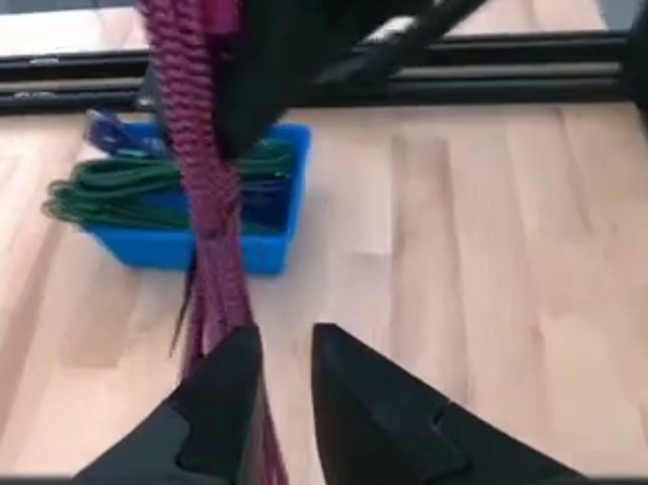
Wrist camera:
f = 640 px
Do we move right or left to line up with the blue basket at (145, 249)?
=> left
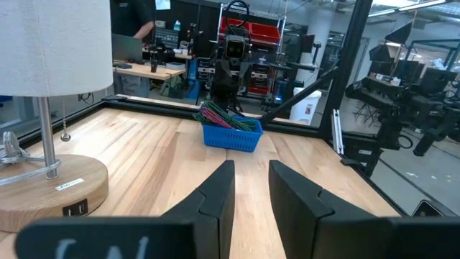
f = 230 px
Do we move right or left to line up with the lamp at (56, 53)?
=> left
